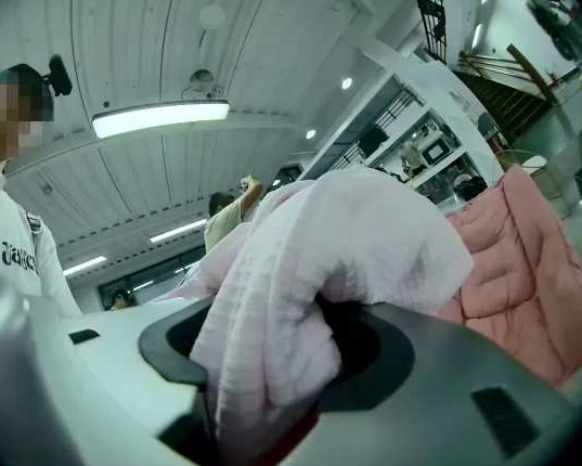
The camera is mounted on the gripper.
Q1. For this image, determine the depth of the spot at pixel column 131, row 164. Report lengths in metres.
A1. 1.3 m

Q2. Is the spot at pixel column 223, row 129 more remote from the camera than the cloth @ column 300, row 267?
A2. Yes

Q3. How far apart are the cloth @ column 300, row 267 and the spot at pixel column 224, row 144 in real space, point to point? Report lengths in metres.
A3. 2.5 m

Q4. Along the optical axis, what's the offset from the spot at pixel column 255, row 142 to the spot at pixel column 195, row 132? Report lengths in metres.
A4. -0.8 m

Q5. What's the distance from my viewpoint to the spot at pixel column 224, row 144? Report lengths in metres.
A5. 2.0 m

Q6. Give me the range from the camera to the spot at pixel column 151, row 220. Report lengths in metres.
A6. 2.4 m

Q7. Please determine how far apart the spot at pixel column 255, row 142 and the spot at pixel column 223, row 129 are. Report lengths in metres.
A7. 0.7 m

